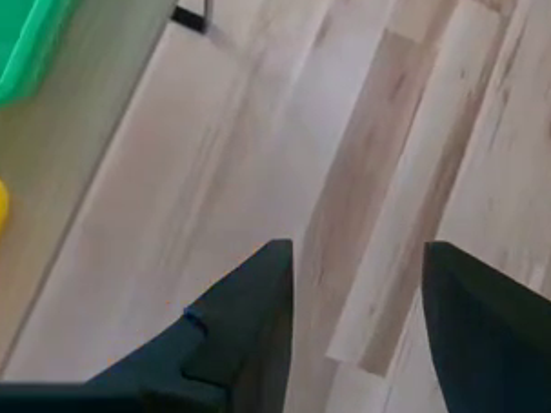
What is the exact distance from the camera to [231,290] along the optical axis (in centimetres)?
8.3

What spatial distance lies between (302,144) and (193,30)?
0.358 ft

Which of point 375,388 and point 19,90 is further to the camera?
point 375,388

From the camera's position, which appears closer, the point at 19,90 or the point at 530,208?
the point at 19,90

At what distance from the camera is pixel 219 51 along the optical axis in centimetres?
40.5

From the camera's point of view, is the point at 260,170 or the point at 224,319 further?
the point at 260,170

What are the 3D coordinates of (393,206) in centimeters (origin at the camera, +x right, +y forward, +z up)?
(8.4, 41.3, 0.0)

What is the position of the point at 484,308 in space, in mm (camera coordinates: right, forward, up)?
(28, 77, -13)

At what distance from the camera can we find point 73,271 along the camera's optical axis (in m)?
0.386

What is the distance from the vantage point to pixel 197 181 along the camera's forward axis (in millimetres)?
398

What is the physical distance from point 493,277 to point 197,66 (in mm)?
344

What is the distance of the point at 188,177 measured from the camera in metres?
0.398

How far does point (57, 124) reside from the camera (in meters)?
0.246

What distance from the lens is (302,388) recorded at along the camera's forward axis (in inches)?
15.69

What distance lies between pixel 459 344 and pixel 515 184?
1.222ft

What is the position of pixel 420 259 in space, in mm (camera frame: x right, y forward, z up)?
(103, 413, -37)

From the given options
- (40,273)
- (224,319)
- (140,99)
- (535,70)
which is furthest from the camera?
(535,70)

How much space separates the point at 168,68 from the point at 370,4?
153mm

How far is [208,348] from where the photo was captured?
6.7cm

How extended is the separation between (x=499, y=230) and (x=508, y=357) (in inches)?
14.79

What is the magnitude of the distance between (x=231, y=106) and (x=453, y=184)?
16.8cm

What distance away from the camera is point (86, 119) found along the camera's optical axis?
0.247 metres

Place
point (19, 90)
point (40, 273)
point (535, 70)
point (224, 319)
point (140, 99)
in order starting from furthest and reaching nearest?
point (535, 70), point (140, 99), point (40, 273), point (19, 90), point (224, 319)
